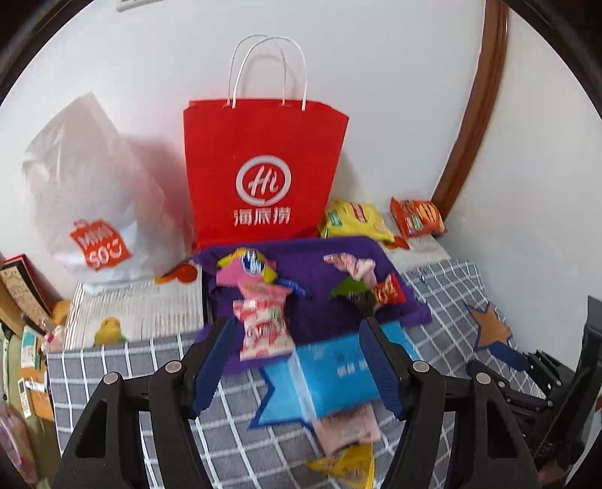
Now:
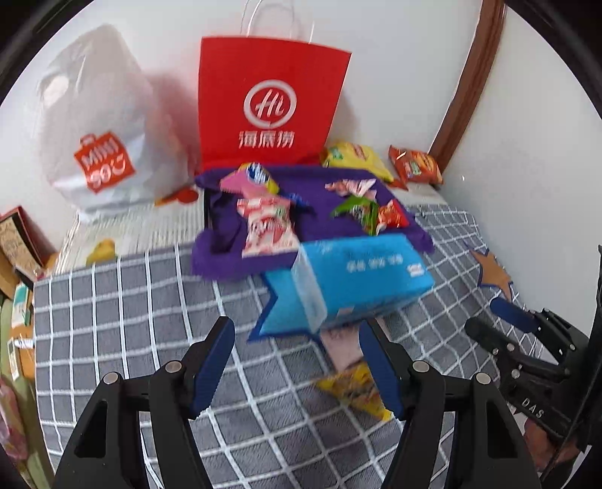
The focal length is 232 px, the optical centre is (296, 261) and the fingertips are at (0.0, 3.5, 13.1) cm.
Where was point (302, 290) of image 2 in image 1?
[297, 386]
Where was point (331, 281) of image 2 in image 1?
[321, 387]
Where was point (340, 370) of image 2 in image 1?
[328, 454]
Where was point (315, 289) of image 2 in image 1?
[306, 394]
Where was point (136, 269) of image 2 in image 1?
[143, 356]
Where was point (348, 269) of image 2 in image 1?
[338, 373]
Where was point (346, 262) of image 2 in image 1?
[337, 367]
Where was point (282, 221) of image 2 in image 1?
[277, 323]
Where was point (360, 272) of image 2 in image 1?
[350, 374]
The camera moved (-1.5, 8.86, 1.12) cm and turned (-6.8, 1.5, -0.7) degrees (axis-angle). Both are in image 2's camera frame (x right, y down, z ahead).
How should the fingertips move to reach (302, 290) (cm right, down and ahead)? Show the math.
Same point in image 1: (297, 386)
Lens distortion: too large to triangulate
Depth by eye ≈ 25.8 cm
Right of the camera = (x − centre x) × depth / focal length = (302 − 296) × 25.8 / 232 = 0.7 cm
Down from the camera = (y − centre y) × depth / focal length = (290 − 261) × 25.8 / 232 = 3.2 cm
From the fingertips = (right, down, depth) − fingertips = (0.7, 3.2, 25.8) − (0.0, 3.5, 13.1) = (0.7, -0.3, 12.7) cm
Would the fingertips close on that exact spot? no
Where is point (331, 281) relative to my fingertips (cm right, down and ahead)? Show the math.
Same point in image 1: (321, 387)
Lens distortion: too large to triangulate
Depth by eye ≈ 22.5 cm
Right of the camera = (x − centre x) × depth / focal length = (331 − 296) × 22.5 / 232 = 3.4 cm
Down from the camera = (y − centre y) × depth / focal length = (281 − 261) × 22.5 / 232 = 1.9 cm
From the fingertips = (right, down, depth) − fingertips = (3.4, 1.9, 22.5) − (0.0, 3.5, 13.1) = (3.4, -1.6, 9.4) cm
Would the fingertips close on that exact spot? no
